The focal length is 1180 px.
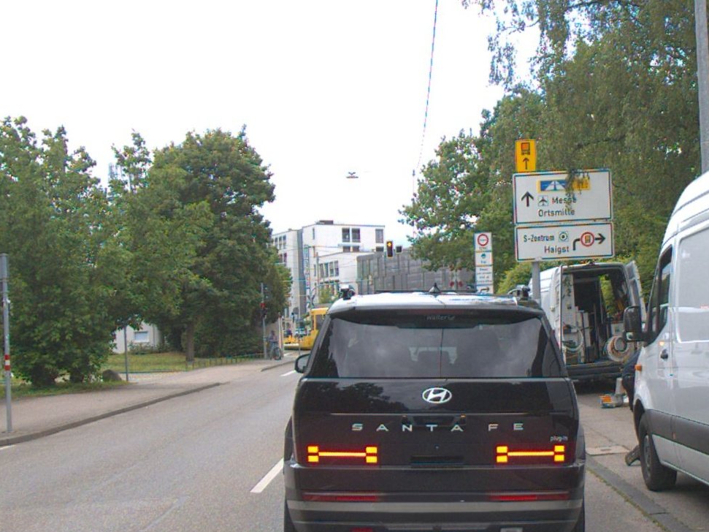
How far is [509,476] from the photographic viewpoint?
21.4ft

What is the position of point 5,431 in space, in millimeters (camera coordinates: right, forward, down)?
(-6060, 20944, 2759)

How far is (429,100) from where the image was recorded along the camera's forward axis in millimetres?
25803

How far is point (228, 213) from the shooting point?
60823 mm

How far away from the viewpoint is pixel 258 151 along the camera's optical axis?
64.5 m

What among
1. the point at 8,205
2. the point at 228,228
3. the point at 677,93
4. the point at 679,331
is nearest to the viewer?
the point at 679,331

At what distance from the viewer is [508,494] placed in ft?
21.4

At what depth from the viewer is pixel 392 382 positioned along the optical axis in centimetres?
670

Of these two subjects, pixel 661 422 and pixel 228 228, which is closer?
pixel 661 422

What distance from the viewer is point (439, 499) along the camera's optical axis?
261 inches

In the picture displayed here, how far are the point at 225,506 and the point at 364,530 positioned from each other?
12.1 ft

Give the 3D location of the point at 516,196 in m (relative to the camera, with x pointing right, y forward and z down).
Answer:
(3.33, 24.12, -1.36)

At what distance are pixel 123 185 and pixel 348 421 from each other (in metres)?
31.3

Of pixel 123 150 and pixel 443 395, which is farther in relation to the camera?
pixel 123 150

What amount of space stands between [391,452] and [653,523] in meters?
3.24

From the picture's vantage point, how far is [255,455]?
14237 mm

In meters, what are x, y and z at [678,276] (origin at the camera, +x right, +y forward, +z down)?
(2.62, 9.36, 0.08)

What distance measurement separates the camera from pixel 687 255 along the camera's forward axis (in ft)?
30.2

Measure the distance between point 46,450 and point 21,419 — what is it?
6.42 meters

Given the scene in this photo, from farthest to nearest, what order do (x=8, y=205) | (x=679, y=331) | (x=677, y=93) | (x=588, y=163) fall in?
(x=8, y=205) > (x=588, y=163) > (x=677, y=93) > (x=679, y=331)

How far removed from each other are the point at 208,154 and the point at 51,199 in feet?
89.9

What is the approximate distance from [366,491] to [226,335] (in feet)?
221

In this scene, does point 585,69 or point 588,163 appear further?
point 588,163
